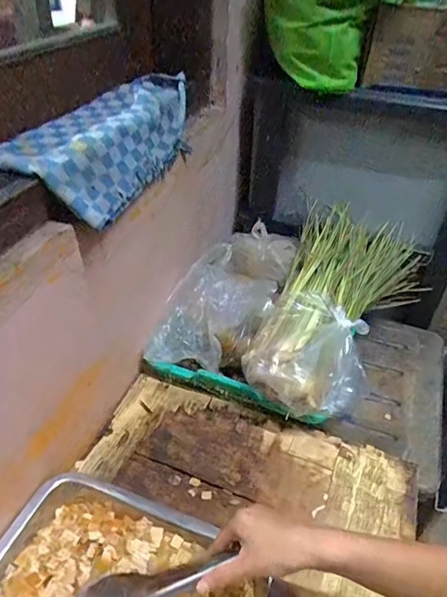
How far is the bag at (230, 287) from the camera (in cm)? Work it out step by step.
Edges: (259, 220), (182, 362)
Real size ≈ 27.8 cm
Size in the image = √((259 - 182)² + (362 - 220)²) = 162 px
Focal length ≈ 460 px
Depth = focal length · real size / size in the image = 460 · 27.8 / 162 = 78.9 cm
